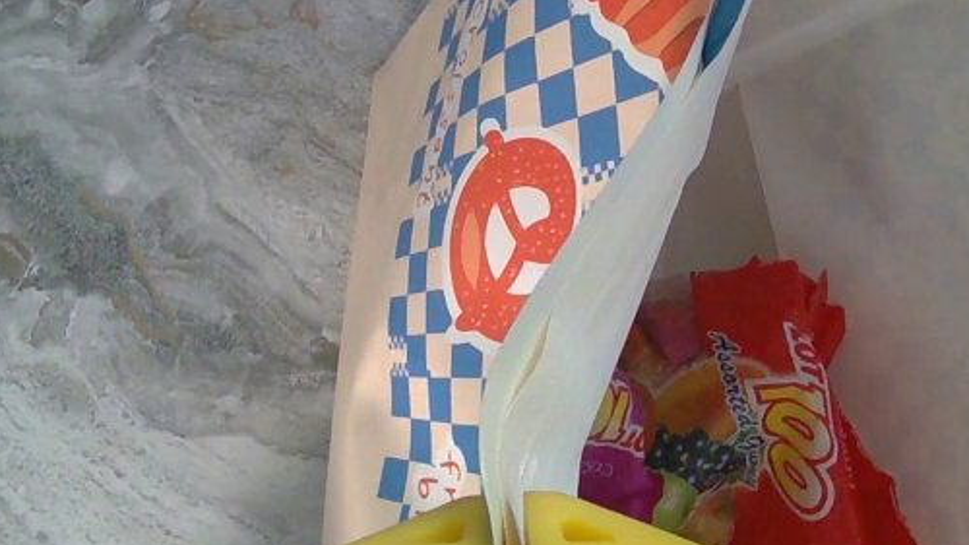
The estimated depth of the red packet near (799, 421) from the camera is 25.0 cm.
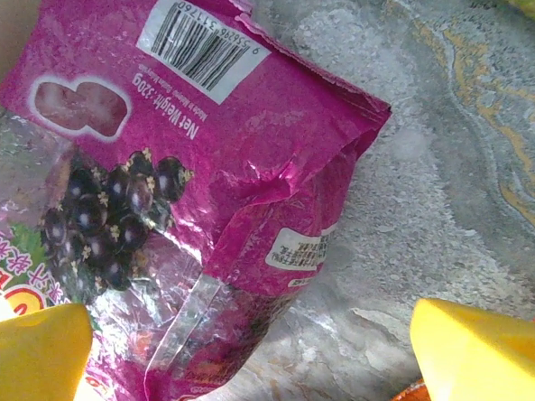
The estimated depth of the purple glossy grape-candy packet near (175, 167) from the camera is 11.2 cm.
